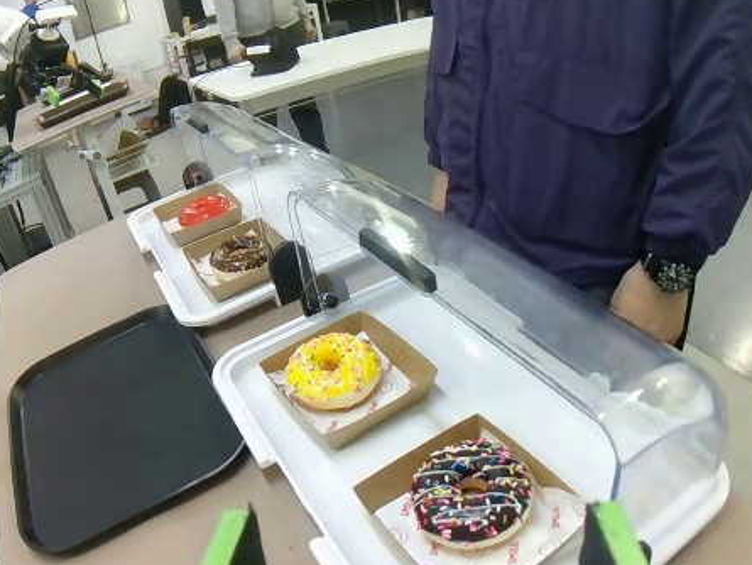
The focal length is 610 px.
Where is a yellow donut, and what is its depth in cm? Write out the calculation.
Position in the image: (335, 371)
Endpoints: (286, 372), (381, 372)
Size in pixels = 381 − 286 = 95 px
Real size ≈ 9.4 cm
Distance = focal length × real size ÷ size in pixels = 610 × 9.4 ÷ 95 = 60.4 cm
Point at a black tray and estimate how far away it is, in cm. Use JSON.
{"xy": [120, 422], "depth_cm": 62.4}
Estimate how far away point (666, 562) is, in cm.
40.3
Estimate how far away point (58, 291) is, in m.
0.896
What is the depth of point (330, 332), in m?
0.653
